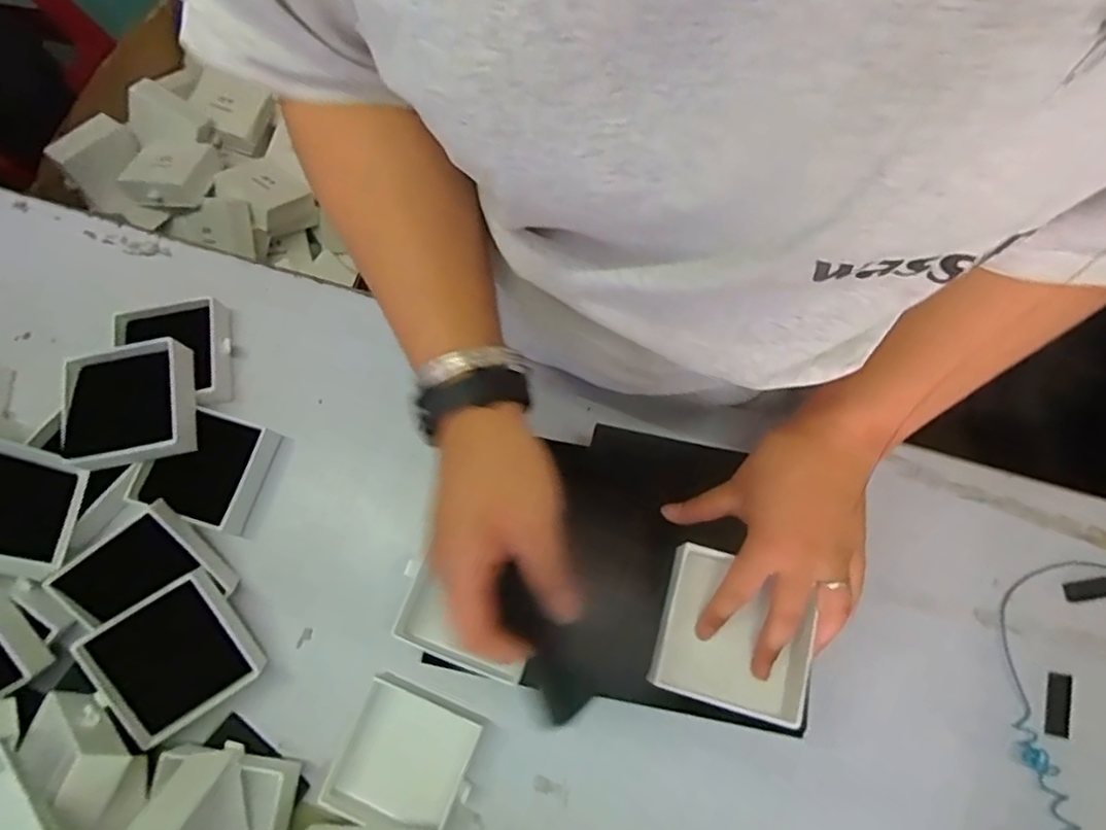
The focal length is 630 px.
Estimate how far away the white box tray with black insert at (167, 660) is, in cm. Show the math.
Opposite edges: (106, 699), (236, 612)
Physical span ~ 11.0 cm
Apparent span = sqrt((236 - 106)**2 + (699 - 612)**2) = 156 px
Depth = focal length * physical span / apparent span = 630 * 11.0 / 156 = 44.4 cm
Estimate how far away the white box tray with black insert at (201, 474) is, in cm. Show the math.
Opposite edges: (140, 469), (251, 512)
Physical span ~ 9.6 cm
Apparent span = sqrt((251 - 140)**2 + (512 - 469)**2) = 119 px
Depth = focal length * physical span / apparent span = 630 * 9.6 / 119 = 50.8 cm
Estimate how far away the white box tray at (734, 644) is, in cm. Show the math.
Opposite edges: (663, 613), (813, 657)
Physical span ~ 9.9 cm
Apparent span = sqrt((813 - 663)**2 + (657 - 613)**2) = 156 px
Depth = focal length * physical span / apparent span = 630 * 9.9 / 156 = 40.0 cm
